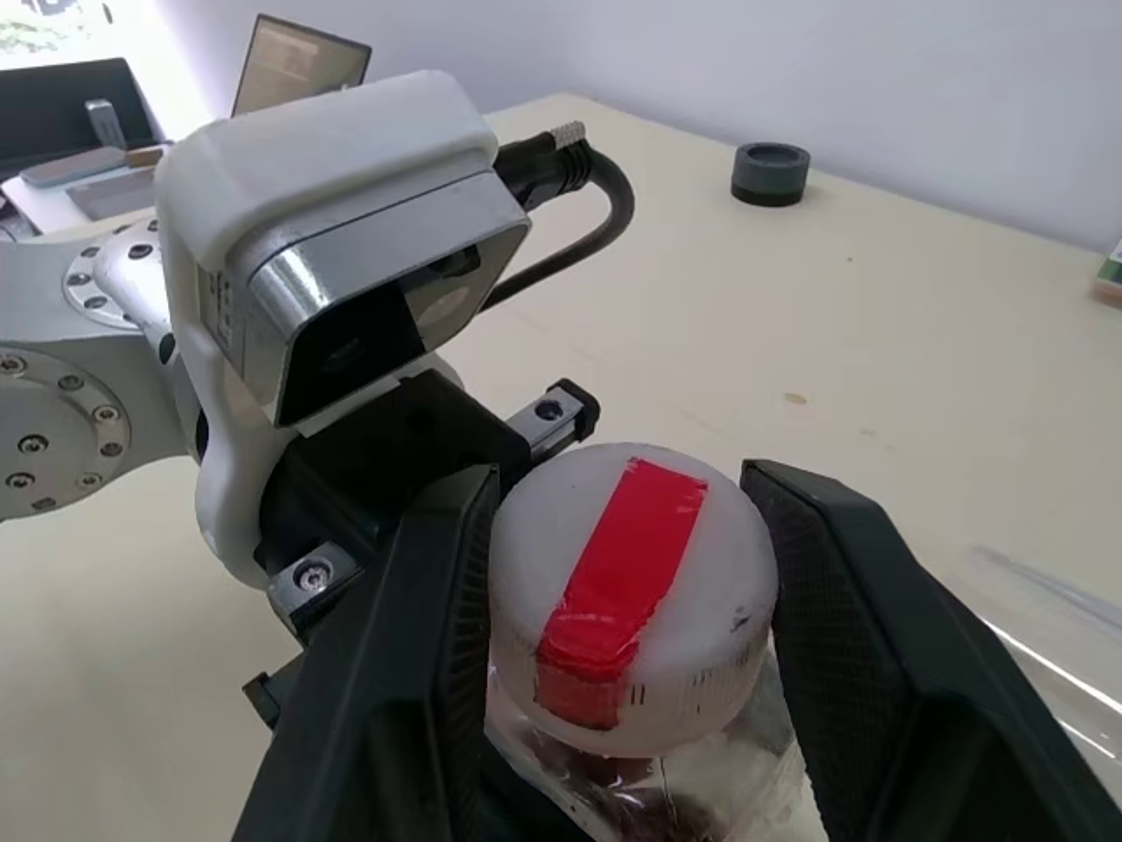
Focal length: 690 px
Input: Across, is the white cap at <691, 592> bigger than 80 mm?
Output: No
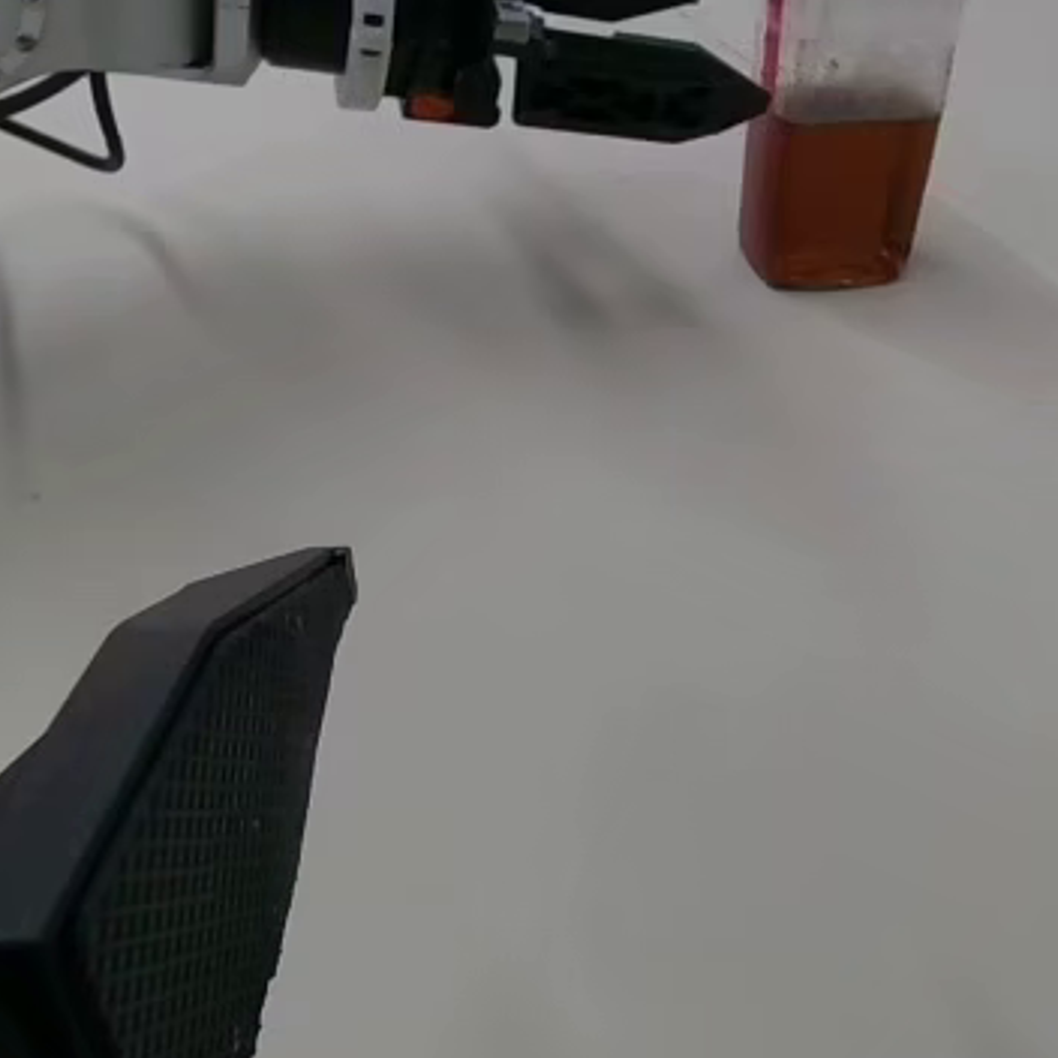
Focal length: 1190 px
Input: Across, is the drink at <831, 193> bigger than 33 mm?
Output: Yes
